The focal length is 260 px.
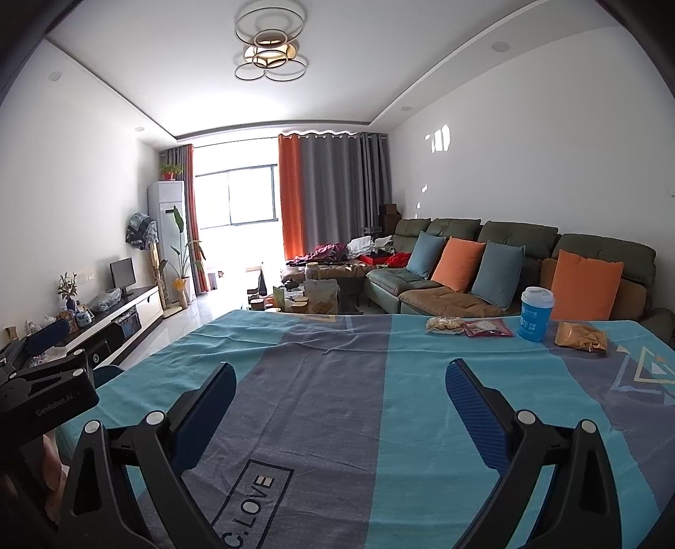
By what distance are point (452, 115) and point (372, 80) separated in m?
0.885

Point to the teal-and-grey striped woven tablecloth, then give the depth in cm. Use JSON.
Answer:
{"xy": [346, 414], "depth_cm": 23.1}

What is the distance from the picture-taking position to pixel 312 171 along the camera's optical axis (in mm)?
3465

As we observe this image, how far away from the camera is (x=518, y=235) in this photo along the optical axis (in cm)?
138.8

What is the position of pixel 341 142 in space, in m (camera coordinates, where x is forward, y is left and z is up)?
(3.432, -0.027, 2.246)

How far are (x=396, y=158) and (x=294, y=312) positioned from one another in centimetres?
325.4

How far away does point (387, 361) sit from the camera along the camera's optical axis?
32.0 centimetres

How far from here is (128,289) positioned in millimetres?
2222

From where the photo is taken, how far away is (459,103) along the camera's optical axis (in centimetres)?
184.1

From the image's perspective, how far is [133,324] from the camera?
181.7cm

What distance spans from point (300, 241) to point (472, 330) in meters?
3.484

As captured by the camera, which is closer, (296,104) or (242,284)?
(296,104)

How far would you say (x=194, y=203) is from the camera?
317.1cm

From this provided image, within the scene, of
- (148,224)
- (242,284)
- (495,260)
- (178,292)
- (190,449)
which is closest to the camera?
(190,449)

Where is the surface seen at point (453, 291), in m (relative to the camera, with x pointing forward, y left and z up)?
(1.666, -0.776, 0.010)

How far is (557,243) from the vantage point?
1.126 meters

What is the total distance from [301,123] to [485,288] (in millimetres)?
3162

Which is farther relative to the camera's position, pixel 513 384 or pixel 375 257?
pixel 375 257
